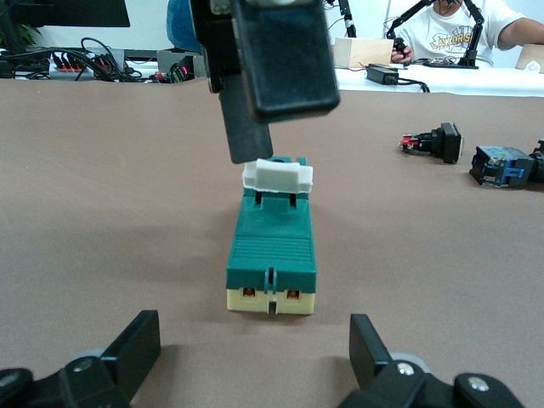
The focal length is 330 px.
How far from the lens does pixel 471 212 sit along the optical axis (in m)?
0.268

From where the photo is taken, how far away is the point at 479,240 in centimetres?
23.3

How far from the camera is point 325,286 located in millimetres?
187

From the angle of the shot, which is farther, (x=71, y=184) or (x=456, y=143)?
(x=456, y=143)

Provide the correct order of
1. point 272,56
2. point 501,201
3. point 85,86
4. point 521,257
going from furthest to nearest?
point 85,86, point 501,201, point 521,257, point 272,56

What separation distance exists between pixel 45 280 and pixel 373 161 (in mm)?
307

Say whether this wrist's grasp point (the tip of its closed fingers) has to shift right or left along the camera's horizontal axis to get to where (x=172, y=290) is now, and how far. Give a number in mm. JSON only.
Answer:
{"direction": "left", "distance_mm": 45}

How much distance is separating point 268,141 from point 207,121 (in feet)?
1.002

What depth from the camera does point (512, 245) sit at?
0.750 feet

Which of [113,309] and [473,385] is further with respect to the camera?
[113,309]

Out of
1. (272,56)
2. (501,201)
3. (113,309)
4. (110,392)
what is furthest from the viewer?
(501,201)

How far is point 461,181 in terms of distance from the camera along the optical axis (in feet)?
1.052

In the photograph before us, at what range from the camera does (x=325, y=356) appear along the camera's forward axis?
0.483 feet

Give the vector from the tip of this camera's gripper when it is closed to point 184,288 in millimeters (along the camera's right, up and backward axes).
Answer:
(-39, 18, -17)

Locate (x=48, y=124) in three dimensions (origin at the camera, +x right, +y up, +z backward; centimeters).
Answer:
(-29.9, 11.0, -43.1)

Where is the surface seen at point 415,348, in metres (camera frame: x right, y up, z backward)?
(0.065, -0.066, -0.152)

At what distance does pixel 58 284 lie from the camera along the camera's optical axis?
180 mm

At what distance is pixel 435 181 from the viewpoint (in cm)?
31.8

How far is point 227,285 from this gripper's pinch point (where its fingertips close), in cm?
2.8

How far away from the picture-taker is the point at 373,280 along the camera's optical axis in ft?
0.629

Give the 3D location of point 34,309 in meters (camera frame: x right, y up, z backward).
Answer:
(-0.121, -0.051, -0.164)

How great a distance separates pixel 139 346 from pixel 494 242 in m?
0.234

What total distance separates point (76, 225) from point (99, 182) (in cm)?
7.1

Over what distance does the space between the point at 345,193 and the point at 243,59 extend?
0.633 feet

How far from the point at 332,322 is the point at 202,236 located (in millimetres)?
106

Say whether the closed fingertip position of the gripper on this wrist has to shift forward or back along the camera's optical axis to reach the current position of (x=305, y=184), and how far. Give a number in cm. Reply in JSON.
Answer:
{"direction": "forward", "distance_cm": 4.5}

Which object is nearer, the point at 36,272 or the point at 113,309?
the point at 113,309
